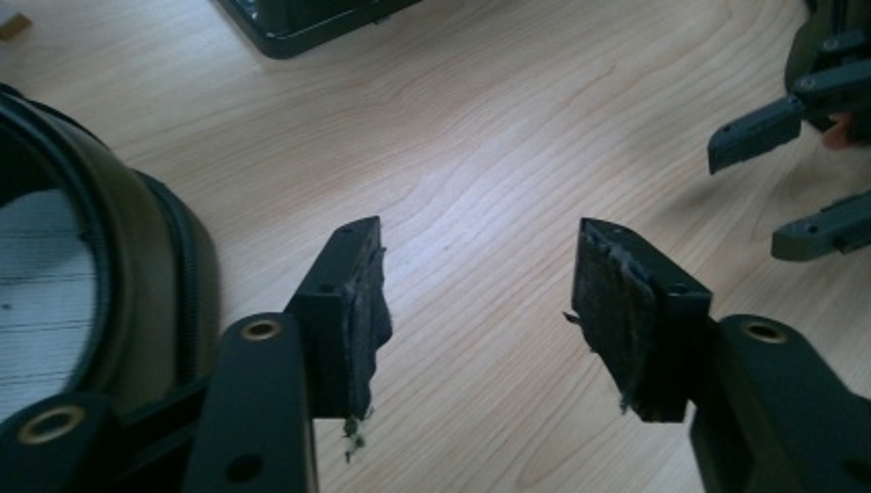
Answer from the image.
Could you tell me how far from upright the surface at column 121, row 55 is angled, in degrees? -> 90
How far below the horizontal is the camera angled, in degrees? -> 65
